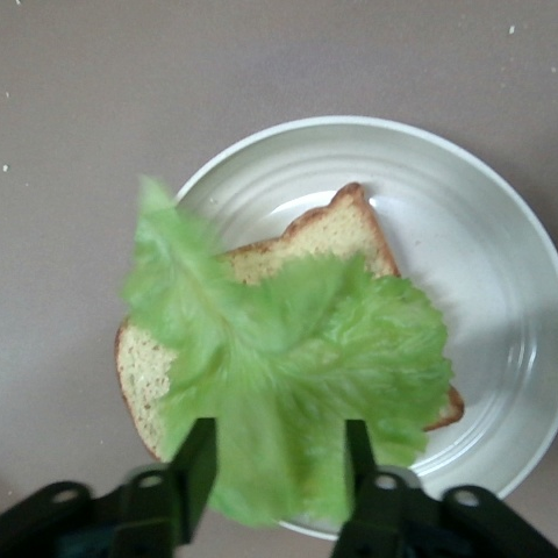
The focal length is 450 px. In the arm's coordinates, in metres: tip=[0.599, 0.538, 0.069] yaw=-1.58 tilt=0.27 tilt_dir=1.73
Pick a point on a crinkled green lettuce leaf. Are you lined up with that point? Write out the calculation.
Crinkled green lettuce leaf: pixel (287, 348)
Going straight down, the gripper lands at: (305, 409)
Offset right in the picture ≈ -0.007 m
Offset up in the picture ≈ 0.027 m
Picture right, in the arm's axes = (cos(yaw), sin(yaw)) = (cos(-1.58), sin(-1.58)) = (-0.009, -1.000)
Picture up, in the arm's axes = (-sin(yaw), cos(yaw)) = (1.000, -0.009)
Move = offset right × picture right + offset up × picture up = -0.007 × (-0.009, -1.000) + 0.027 × (1.000, -0.009) = (0.027, 0.007) m
Goal = tip + move = (0.599, 0.538) + (0.027, 0.007) = (0.626, 0.545) m
Distance to move = √(0.027² + 0.007²) = 0.028 m
Lined up (within 0.02 m)? 0.028 ≥ 0.02, so no
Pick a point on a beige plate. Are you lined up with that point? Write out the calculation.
Beige plate: pixel (520, 267)
Going straight down, the gripper lands at: (305, 409)
Offset right in the picture ≈ 0.086 m
Offset up in the picture ≈ 0.059 m
Picture right, in the arm's axes = (cos(yaw), sin(yaw)) = (cos(-1.58), sin(-1.58)) = (-0.009, -1.000)
Picture up, in the arm's axes = (-sin(yaw), cos(yaw)) = (1.000, -0.009)
Move = offset right × picture right + offset up × picture up = 0.086 × (-0.009, -1.000) + 0.059 × (1.000, -0.009) = (0.058, -0.087) m
Goal = tip + move = (0.599, 0.538) + (0.058, -0.087) = (0.657, 0.451) m
Distance to move = √(0.058² + (-0.087)²) = 0.105 m
Lined up (within 0.02 m)? 0.105 ≥ 0.02, so no
